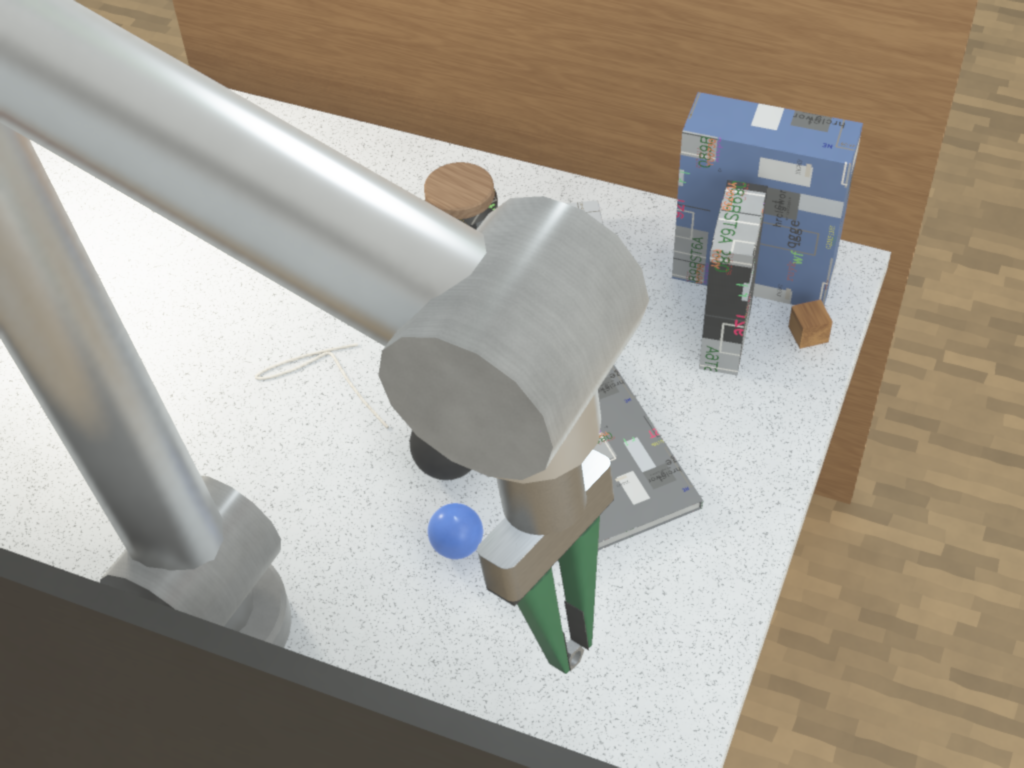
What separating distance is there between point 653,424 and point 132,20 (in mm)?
2199

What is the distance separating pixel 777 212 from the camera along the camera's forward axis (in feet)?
4.503

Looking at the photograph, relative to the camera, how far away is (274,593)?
48.35 inches

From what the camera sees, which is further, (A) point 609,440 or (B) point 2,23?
(A) point 609,440

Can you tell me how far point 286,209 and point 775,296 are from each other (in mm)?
825

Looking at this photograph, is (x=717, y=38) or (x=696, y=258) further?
(x=717, y=38)

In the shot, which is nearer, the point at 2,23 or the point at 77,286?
the point at 2,23

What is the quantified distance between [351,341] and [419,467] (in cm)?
19.3

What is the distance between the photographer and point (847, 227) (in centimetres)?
188.9

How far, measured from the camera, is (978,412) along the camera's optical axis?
2420mm

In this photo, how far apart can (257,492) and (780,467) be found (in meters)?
0.474

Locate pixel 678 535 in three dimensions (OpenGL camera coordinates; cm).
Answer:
(14.6, -13.3, -129.2)

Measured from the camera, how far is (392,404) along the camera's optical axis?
0.747 meters

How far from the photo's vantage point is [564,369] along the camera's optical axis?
69.9 cm

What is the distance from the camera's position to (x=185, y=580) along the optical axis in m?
1.115

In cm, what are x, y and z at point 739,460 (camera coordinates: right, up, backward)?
(20.7, -7.0, -134.1)

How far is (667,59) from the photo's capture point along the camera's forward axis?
179.8cm

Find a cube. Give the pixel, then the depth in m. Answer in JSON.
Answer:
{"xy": [810, 324], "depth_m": 1.402}
